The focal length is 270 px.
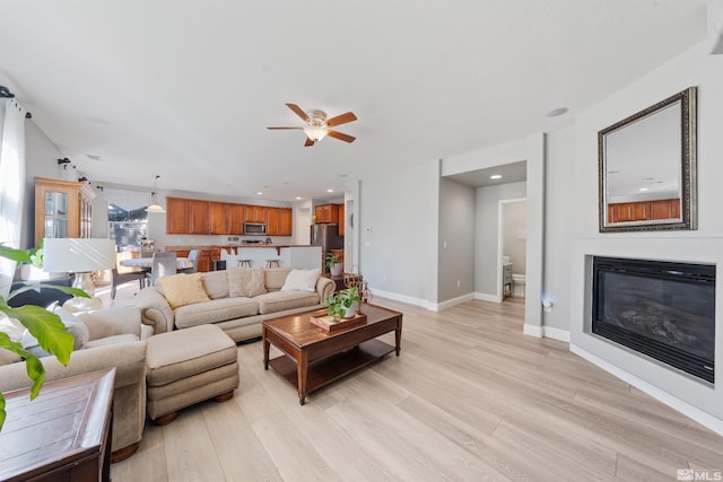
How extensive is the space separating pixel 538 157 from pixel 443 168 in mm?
1430

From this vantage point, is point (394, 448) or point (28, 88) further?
point (28, 88)

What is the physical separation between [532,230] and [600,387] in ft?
6.11

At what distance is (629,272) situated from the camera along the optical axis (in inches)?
98.4

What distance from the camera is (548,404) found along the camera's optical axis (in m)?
2.05

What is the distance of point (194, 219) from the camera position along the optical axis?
7828mm

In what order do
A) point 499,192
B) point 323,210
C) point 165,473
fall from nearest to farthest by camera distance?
1. point 165,473
2. point 499,192
3. point 323,210

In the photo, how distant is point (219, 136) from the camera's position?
3.56 meters

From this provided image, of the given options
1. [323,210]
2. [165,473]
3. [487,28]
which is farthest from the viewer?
[323,210]

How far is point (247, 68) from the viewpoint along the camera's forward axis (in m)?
2.16

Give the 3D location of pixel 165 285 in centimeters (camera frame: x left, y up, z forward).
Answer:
(223, -50, 302)

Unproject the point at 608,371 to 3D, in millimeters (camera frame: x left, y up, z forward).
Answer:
(-2359, -1252, 2541)

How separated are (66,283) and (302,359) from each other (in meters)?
2.84

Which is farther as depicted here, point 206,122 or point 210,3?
point 206,122

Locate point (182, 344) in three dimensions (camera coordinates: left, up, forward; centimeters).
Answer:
(134, -78, 199)

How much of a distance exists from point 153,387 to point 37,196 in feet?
10.7

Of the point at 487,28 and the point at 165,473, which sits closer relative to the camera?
the point at 165,473

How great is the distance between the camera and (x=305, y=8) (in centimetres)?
161

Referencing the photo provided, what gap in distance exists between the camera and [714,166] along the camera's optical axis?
6.13 feet

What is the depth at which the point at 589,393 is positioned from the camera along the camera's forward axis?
2.20 meters

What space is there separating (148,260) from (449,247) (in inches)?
223

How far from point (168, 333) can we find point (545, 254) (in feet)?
13.9

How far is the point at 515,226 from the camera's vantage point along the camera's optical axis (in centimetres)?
604
